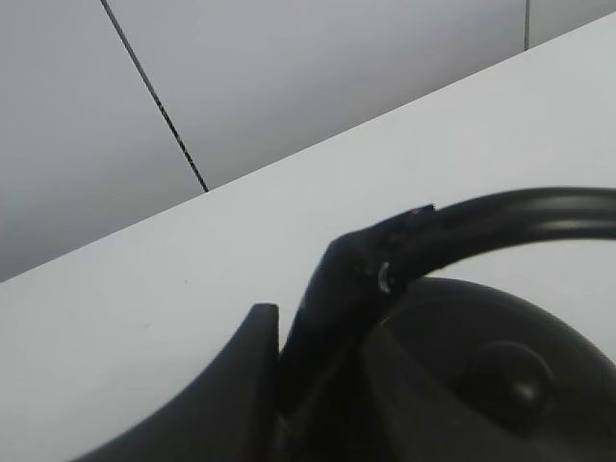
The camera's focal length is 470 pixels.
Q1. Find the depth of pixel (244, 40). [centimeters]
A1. Depth: 43.4 cm.

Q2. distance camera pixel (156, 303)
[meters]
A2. Looks like 0.346 m.

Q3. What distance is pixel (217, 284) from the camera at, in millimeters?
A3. Its depth is about 340 mm.

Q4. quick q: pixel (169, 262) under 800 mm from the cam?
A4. yes

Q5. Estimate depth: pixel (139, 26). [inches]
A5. Maybe 15.7 in.

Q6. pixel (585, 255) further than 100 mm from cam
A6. yes

